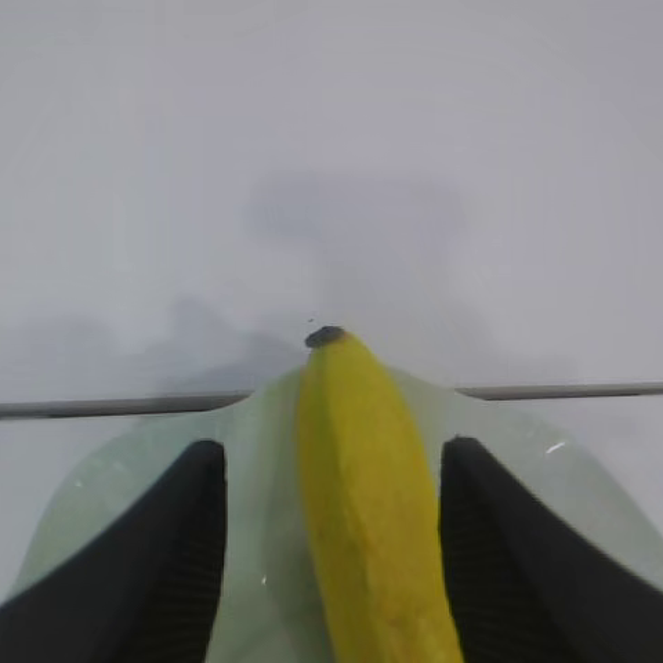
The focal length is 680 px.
shift to point the fingers at the plate at [271, 620] - 0.019 m left, 0.094 m down
shift to point the fingers at the banana at [369, 496] - 0.009 m right, 0.032 m down
